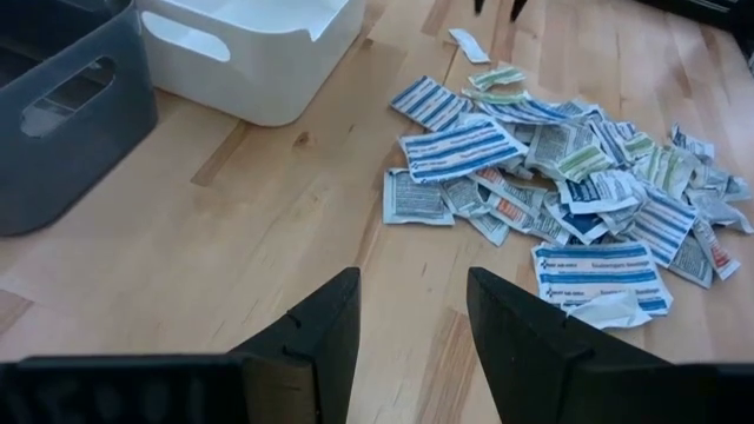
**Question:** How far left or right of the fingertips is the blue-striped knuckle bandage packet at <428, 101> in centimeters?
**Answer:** Right: 3.0 centimeters

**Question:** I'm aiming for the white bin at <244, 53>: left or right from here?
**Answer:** Left

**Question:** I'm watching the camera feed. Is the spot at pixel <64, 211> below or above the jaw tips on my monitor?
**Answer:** Above

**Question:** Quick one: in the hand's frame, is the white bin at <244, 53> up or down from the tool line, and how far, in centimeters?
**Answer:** Up: 7.0 centimeters

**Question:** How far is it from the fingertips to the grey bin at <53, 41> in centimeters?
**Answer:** 30.2 centimeters

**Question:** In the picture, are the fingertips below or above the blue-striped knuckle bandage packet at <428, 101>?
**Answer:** Below

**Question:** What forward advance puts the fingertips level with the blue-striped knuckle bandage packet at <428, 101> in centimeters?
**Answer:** 24.3 centimeters

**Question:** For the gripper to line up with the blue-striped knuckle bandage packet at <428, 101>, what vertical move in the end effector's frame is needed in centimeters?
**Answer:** Up: 3.7 centimeters

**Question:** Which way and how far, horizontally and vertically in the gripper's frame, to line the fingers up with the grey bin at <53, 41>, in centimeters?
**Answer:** Left: 22.9 centimeters and up: 7.9 centimeters

